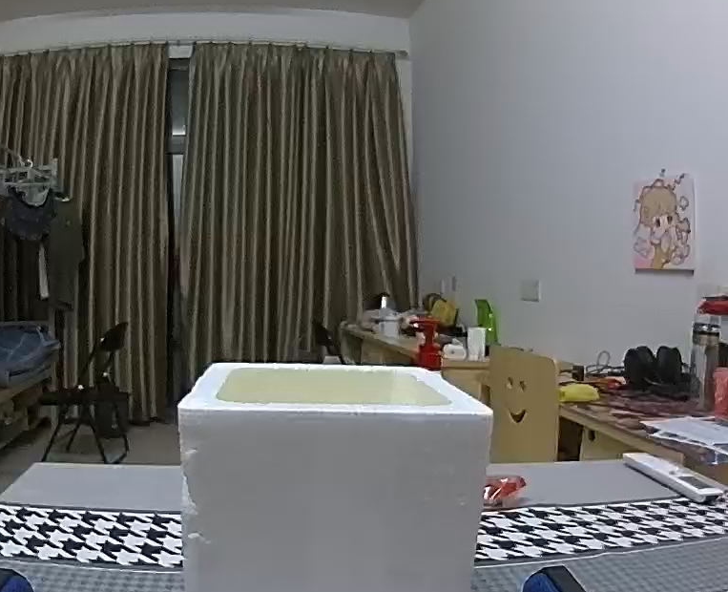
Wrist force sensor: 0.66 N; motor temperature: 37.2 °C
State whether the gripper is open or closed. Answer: Open
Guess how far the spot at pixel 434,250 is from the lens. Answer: Around 3.86 m
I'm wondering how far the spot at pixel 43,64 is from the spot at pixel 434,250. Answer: Around 3.12 m
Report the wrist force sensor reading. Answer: 0.66 N
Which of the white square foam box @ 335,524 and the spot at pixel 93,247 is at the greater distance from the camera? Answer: The spot at pixel 93,247
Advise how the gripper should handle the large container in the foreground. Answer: Grip gently; it could dent or crumble
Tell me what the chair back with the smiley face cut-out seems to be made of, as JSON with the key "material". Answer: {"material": "wood"}
